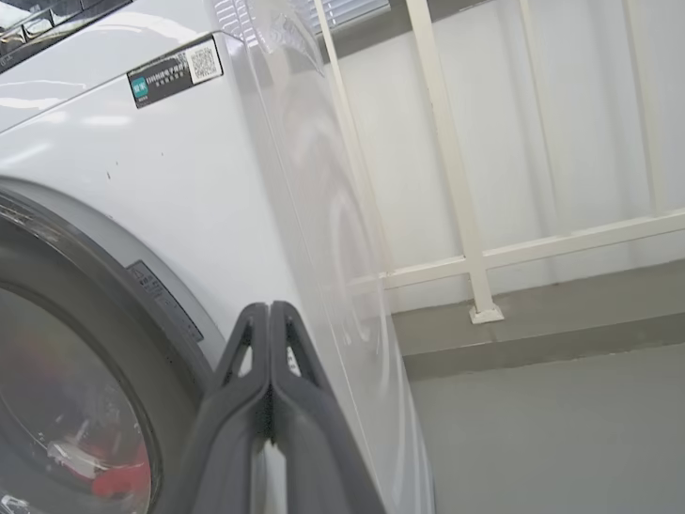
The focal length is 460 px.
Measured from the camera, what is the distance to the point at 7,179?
0.900ft

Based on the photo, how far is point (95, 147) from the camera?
0.262 metres

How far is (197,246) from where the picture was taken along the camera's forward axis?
296 mm

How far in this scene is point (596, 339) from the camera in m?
1.050

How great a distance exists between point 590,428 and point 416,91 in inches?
28.02

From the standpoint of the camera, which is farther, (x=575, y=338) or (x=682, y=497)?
(x=575, y=338)

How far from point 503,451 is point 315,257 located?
658 mm

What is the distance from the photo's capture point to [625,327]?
1.035 metres

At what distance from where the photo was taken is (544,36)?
1.056m

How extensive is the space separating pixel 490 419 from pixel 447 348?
193 millimetres

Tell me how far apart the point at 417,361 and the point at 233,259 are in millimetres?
862

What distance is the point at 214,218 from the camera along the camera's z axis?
28.5cm

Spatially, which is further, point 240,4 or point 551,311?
point 551,311

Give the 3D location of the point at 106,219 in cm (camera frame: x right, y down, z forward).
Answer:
(-15.7, -2.5, 28.5)

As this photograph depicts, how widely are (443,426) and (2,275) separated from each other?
84.0 centimetres

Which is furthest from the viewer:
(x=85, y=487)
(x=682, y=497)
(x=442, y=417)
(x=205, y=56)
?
(x=442, y=417)

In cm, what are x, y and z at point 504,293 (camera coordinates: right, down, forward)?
(41.1, 9.5, 130.0)

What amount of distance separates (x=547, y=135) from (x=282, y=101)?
36.78 inches

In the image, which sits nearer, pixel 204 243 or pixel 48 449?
pixel 204 243

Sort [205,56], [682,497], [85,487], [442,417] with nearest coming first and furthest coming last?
1. [205,56]
2. [85,487]
3. [682,497]
4. [442,417]

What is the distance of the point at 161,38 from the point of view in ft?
0.761

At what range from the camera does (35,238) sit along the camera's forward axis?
0.848 feet

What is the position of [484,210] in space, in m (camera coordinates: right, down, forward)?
(0.335, -0.114, 1.193)
